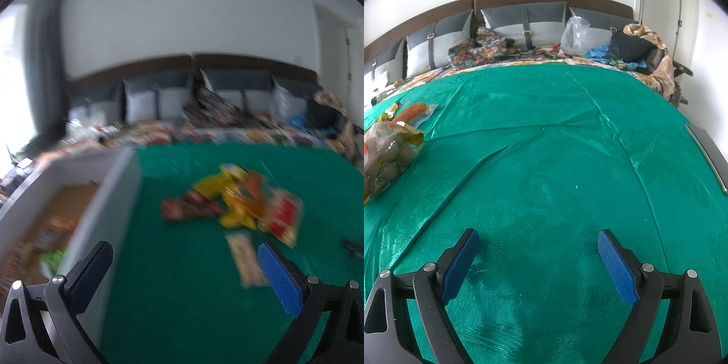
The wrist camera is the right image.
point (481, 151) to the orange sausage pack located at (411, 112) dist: 192 millimeters.
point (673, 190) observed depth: 152 millimeters.
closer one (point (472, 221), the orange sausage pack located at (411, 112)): Point (472, 221).
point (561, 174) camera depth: 160 millimeters.
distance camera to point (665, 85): 753 millimeters.
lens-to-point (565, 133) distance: 200 millimeters.
